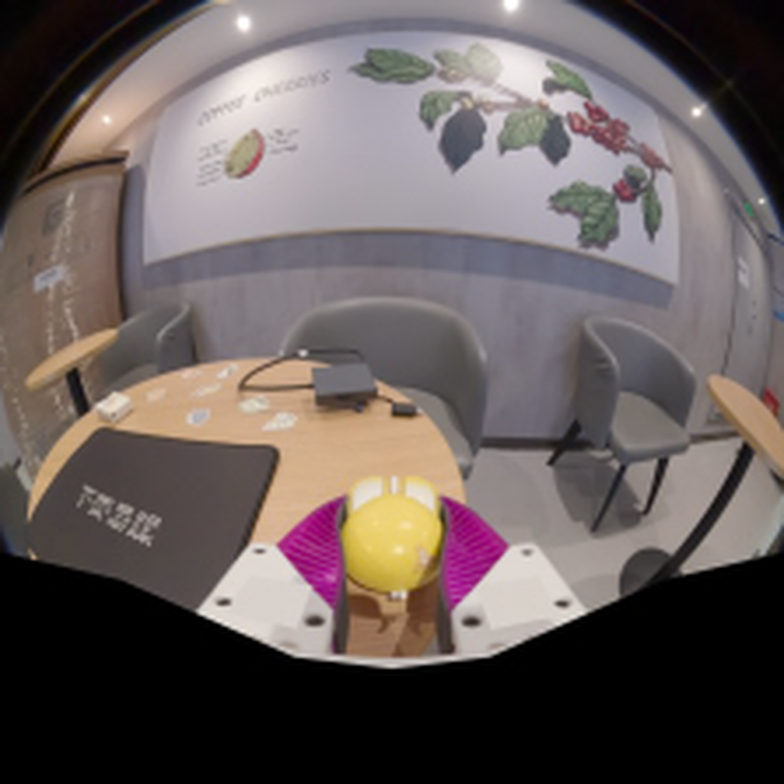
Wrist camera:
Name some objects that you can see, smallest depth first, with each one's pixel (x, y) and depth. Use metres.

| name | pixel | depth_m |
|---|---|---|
| round wooden table | [327, 453] | 0.283 |
| paper sticker | [197, 418] | 0.321 |
| paper sticker | [281, 421] | 0.329 |
| paper sticker | [257, 404] | 0.361 |
| gray chair | [421, 348] | 1.099 |
| gray chair | [635, 393] | 1.219 |
| gray chair | [152, 344] | 1.392 |

